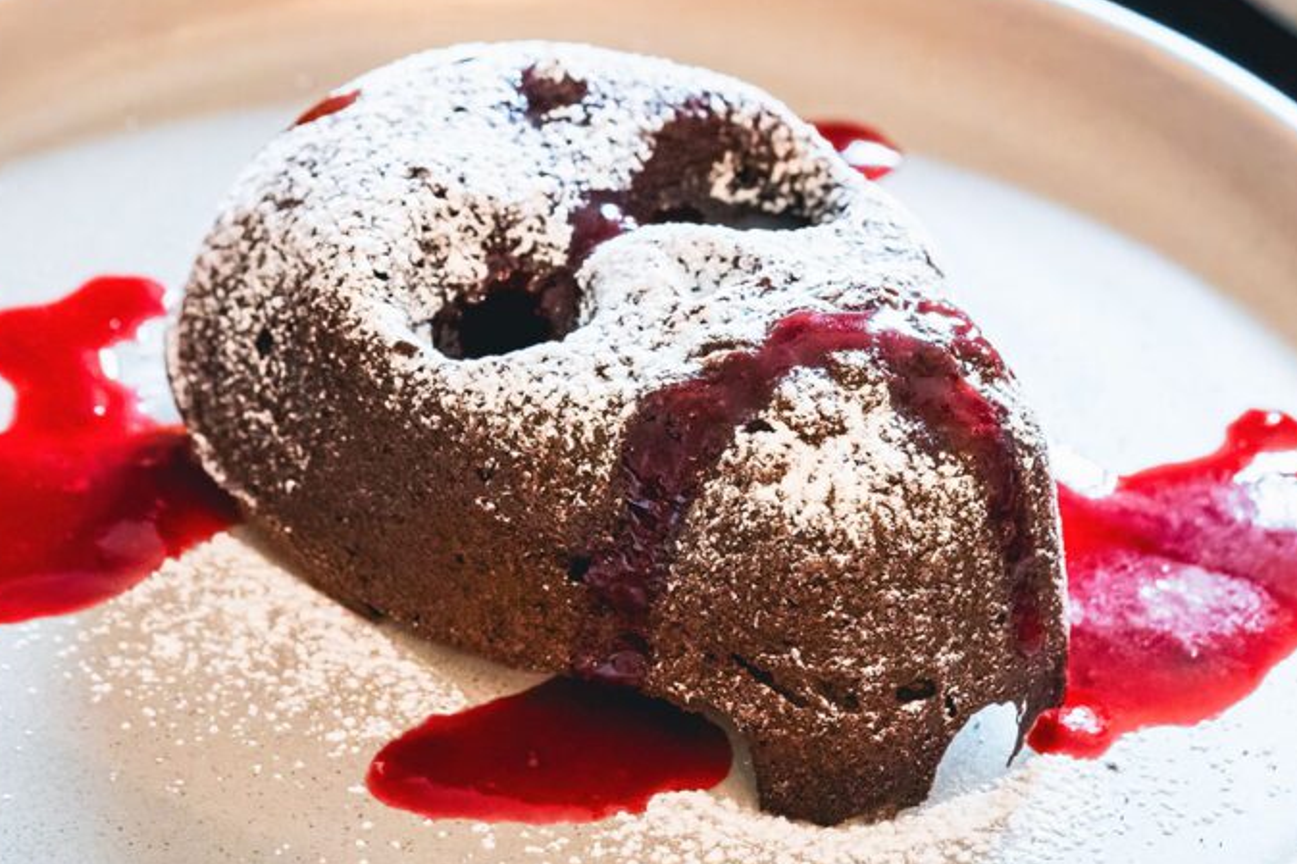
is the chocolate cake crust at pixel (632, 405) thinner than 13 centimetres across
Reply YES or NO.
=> YES
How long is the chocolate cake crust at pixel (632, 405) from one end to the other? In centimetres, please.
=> 9 centimetres
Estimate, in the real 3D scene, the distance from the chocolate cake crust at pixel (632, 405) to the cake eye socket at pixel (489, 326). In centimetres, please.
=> 3 centimetres
